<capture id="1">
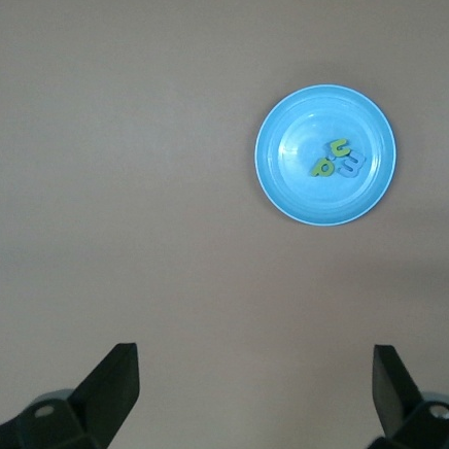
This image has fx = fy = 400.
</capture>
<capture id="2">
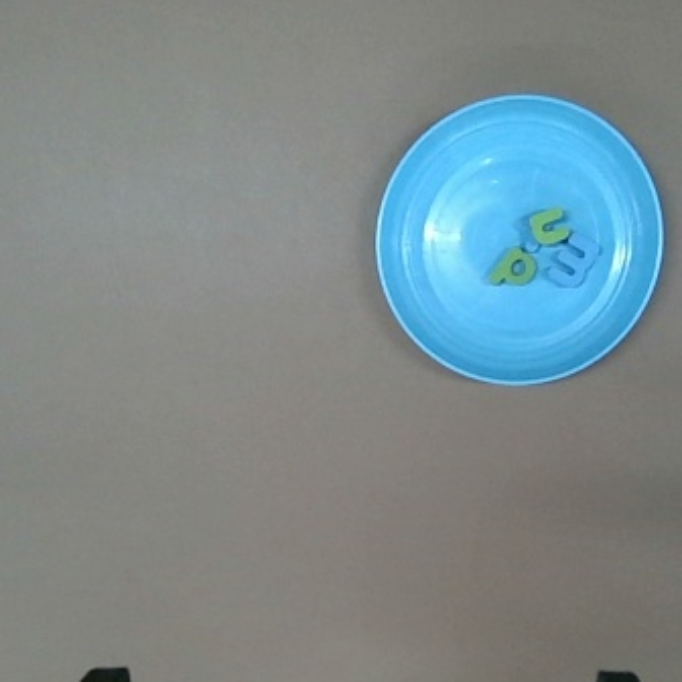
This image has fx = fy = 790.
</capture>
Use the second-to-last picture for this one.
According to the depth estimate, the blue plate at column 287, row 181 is 59.4 cm from the camera.
